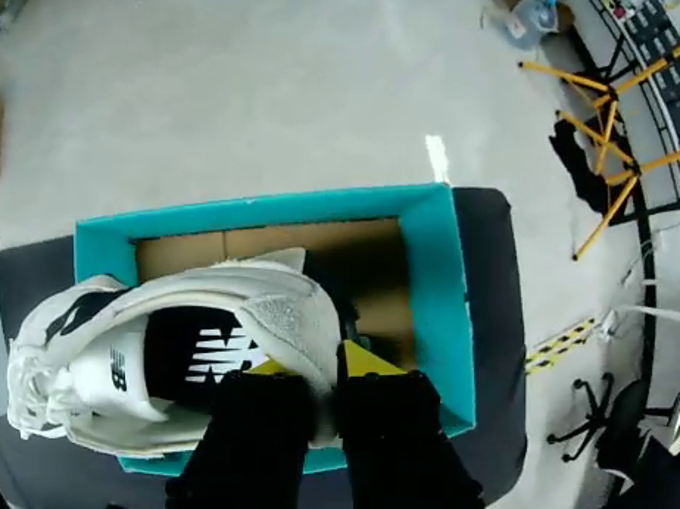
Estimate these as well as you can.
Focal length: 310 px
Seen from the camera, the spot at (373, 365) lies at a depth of 10.2 centimeters.
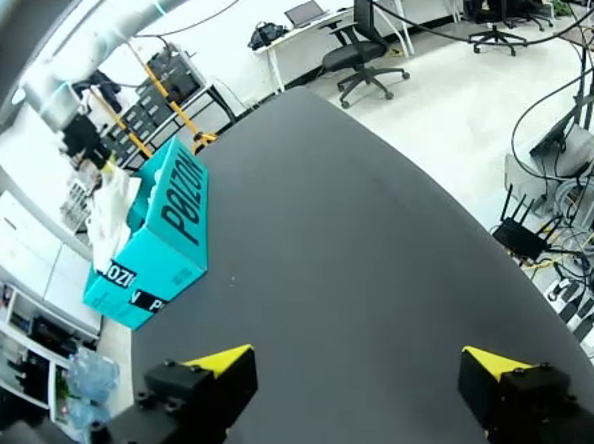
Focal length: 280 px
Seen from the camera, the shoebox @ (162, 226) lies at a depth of 46.3 centimeters.
